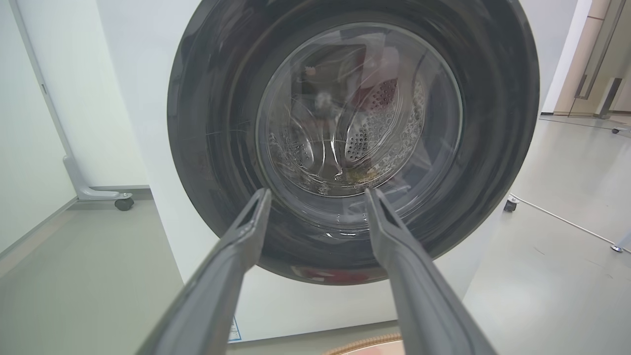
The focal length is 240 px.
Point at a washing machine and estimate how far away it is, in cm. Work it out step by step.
Position in the image: (314, 99)
Endpoints: (147, 170), (518, 170)
Size in the image = 518 - 147 = 371 px
True size: about 55.7 cm
Distance from the camera = focal length * true size / size in the image = 240 * 55.7 / 371 = 36.0 cm
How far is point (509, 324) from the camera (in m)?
0.65
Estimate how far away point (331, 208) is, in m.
0.41
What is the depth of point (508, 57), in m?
0.28
